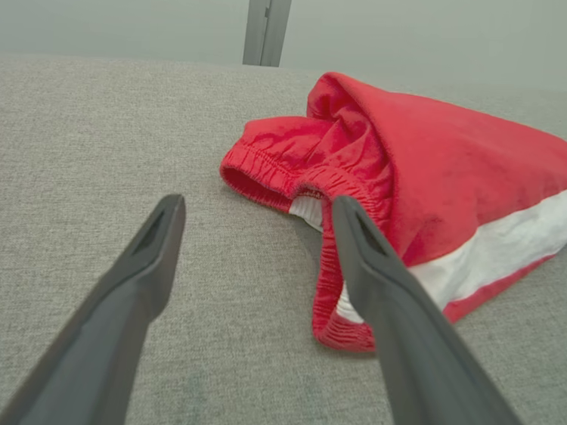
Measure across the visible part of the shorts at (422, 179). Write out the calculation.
Actual size: about 13.7 cm
Edges: (361, 82), (496, 294)
Size in pixels = sqrt((496 - 361)^2 + (294 - 82)^2) = 251 px
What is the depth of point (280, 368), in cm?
16.1
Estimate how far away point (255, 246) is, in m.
0.205
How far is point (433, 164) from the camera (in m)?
0.177
